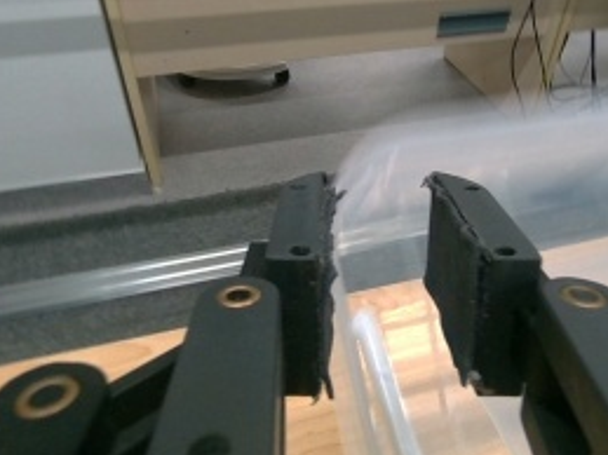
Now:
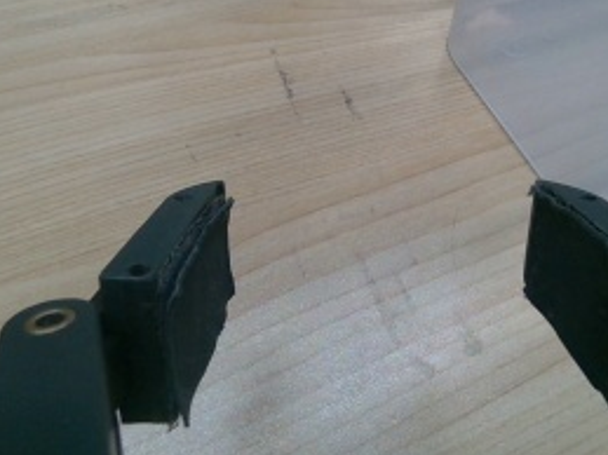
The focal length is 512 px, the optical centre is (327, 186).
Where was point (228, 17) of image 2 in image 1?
out of view
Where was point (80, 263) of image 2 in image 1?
out of view
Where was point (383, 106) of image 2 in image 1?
out of view
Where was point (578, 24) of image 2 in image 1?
out of view
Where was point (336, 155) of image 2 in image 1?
out of view
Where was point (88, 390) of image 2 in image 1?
on the gripper
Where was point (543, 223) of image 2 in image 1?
on the gripper
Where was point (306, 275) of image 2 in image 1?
out of view
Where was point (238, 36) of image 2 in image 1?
out of view
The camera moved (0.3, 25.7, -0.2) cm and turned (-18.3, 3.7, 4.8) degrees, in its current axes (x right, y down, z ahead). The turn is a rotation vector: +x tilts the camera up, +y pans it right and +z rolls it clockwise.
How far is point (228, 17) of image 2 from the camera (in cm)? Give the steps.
In image 1: out of view, so can't triangulate
Depth ≈ 23.0 cm
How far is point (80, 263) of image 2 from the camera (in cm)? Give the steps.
In image 1: out of view, so can't triangulate
Depth ≈ 16.4 cm
